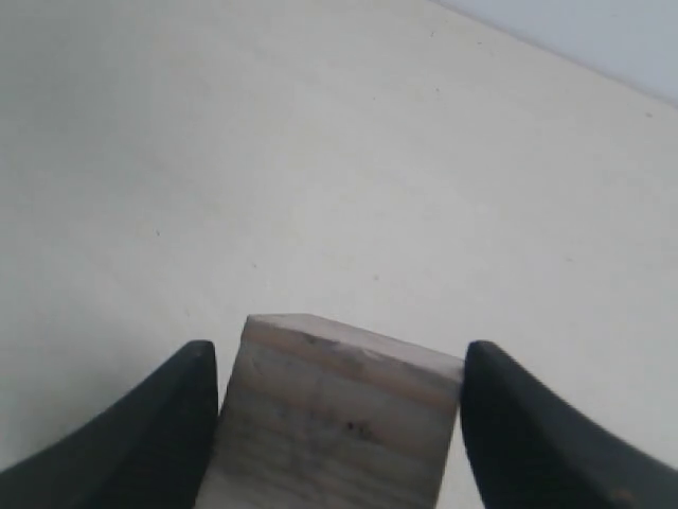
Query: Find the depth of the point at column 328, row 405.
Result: Roughly 10.6 cm from the viewpoint.
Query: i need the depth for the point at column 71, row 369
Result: Somewhere near 30.7 cm.
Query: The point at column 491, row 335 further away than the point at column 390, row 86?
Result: Nope
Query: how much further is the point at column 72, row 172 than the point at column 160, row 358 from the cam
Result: It's 5.5 cm farther away.
